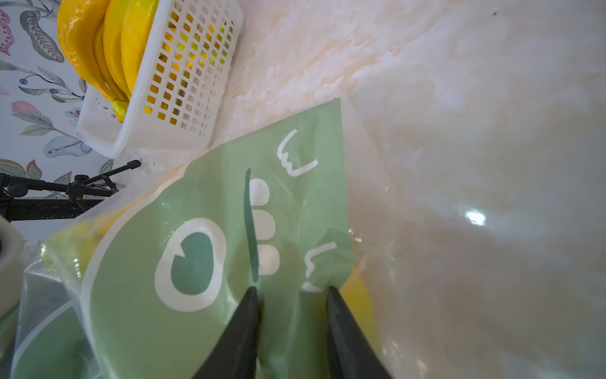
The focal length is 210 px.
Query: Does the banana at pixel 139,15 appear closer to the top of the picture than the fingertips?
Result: Yes.
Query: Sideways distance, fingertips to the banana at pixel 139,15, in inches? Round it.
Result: 6 inches to the left.
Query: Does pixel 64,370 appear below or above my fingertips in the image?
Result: Below.
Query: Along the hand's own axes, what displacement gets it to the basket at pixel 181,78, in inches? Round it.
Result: 5 inches to the left; 3 inches up; 7 inches forward.
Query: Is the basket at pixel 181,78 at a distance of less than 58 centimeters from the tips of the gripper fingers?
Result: Yes.
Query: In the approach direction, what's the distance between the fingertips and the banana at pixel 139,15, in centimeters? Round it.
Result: 20 centimeters.
